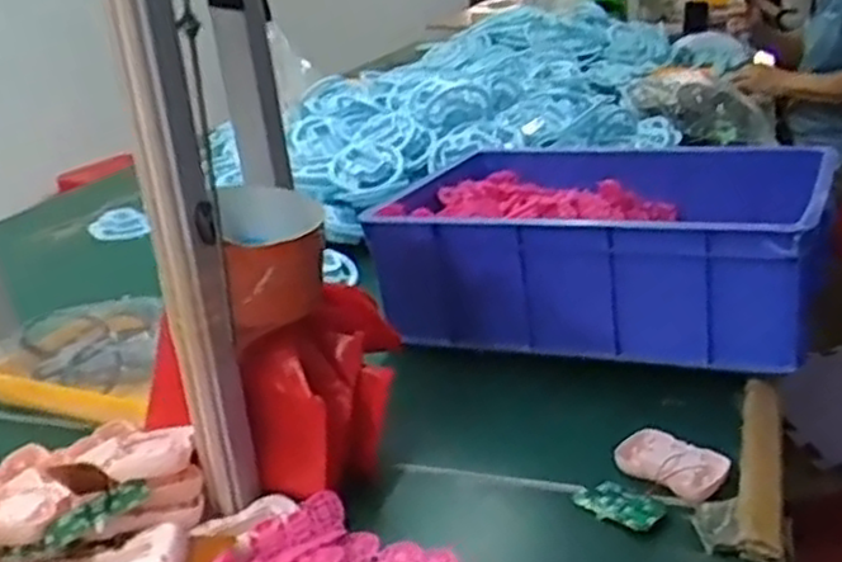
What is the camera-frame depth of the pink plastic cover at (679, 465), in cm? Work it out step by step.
Opposite edges: (619, 443), (722, 484)
True size across the view ~ 9.3 cm
Size in pixels = sqrt((722 - 619)**2 + (484 - 443)**2) = 111 px
Focal length ~ 880 px
Depth = focal length * true size / size in pixels = 880 * 9.3 / 111 = 73.7 cm
